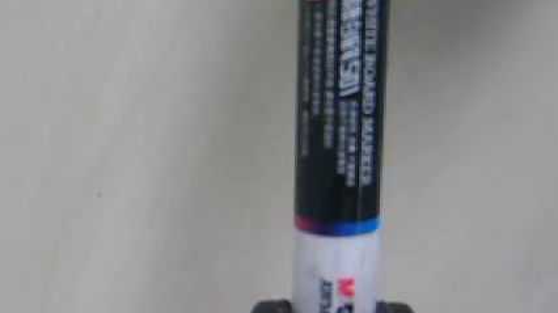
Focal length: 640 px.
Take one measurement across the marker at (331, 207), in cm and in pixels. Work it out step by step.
Physical span ~ 1.3 cm
Edge pixels: (295, 207), (379, 209)
Span in the image = sqrt((379 - 295)**2 + (209 - 207)**2) = 84 px
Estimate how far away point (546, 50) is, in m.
0.158
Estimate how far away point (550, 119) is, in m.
0.166
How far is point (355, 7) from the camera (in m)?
0.089
